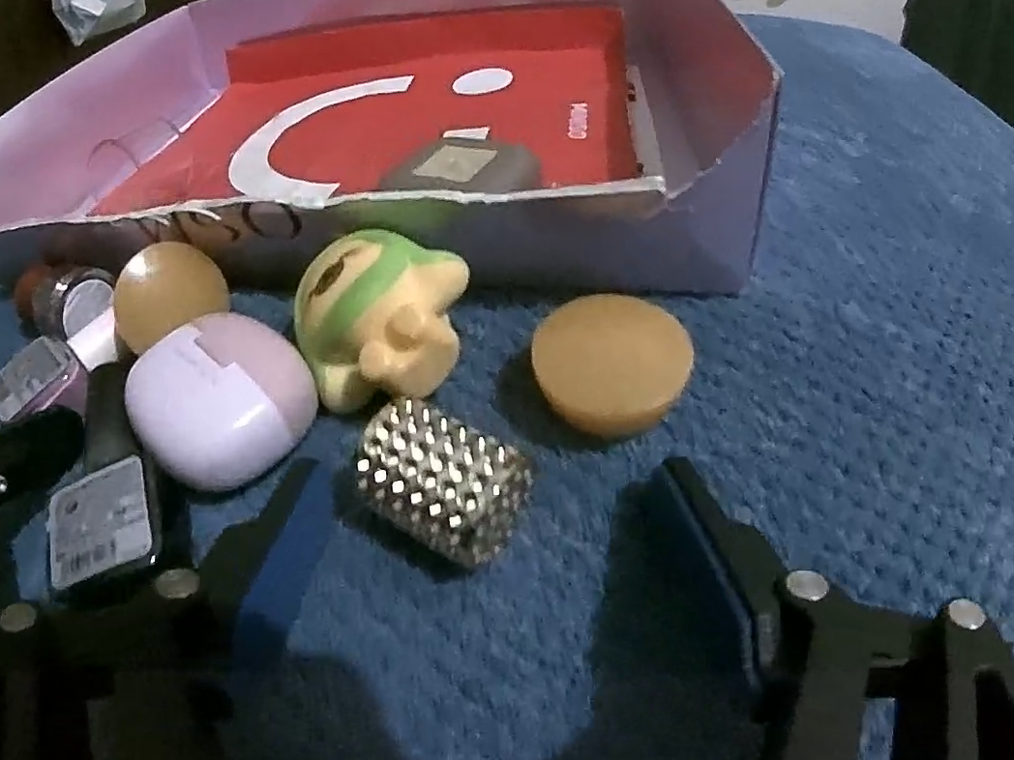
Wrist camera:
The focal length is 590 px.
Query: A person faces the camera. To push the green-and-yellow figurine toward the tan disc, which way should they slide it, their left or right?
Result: left
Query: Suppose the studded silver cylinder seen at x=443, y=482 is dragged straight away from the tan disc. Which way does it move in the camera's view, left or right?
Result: left
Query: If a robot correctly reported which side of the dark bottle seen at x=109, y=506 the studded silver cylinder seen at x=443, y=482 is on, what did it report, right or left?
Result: right
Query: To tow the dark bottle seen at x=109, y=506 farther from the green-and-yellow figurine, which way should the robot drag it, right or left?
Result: left
